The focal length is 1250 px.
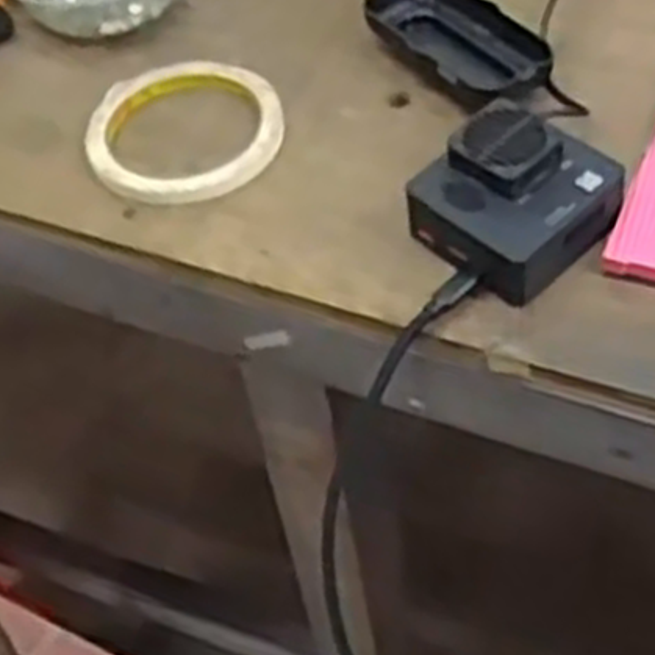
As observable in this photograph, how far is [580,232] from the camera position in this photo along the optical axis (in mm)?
545

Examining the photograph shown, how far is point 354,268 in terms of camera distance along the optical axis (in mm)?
578

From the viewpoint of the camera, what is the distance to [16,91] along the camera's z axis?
2.242ft

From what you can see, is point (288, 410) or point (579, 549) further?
point (579, 549)

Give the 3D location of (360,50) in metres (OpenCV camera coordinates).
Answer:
(0.017, -0.150, 0.671)

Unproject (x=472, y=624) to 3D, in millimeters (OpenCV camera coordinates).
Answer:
(130, 262, 1129)

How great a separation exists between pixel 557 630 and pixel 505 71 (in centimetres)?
63.7

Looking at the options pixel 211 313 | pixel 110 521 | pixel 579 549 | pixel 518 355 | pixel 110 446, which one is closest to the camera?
pixel 518 355

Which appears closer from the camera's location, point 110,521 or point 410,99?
point 410,99

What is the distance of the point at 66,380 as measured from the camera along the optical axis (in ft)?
4.580

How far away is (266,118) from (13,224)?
5.28 inches

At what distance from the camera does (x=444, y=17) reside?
667 mm

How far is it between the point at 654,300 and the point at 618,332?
2.6 cm

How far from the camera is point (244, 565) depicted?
1.230 m

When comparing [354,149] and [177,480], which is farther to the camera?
[177,480]

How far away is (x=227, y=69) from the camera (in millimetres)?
661

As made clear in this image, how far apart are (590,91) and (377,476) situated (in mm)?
512

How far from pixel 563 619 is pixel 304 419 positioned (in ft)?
1.799

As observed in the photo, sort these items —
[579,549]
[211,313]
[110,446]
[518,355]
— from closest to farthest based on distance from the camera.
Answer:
[518,355] < [211,313] < [579,549] < [110,446]

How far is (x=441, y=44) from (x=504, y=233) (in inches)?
6.69

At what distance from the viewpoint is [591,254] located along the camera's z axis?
551 millimetres

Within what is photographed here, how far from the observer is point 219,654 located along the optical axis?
1169 millimetres

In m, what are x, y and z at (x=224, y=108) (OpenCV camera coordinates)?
(-0.053, -0.113, 0.647)
